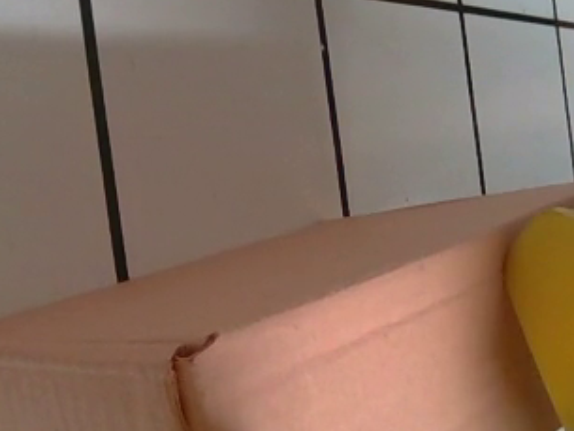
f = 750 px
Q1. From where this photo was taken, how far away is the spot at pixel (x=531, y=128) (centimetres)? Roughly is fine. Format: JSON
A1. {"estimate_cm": 39}

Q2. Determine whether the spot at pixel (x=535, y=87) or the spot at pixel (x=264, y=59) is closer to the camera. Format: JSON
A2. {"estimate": "spot at pixel (x=264, y=59)"}

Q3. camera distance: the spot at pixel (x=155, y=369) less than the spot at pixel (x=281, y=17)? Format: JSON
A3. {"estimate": true}

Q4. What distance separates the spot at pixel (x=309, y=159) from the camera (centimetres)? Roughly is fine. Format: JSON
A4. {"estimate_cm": 26}

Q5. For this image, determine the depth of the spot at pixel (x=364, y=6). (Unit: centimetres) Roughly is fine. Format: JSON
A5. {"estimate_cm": 29}

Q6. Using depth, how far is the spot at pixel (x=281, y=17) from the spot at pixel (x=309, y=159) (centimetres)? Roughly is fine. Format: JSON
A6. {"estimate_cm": 5}

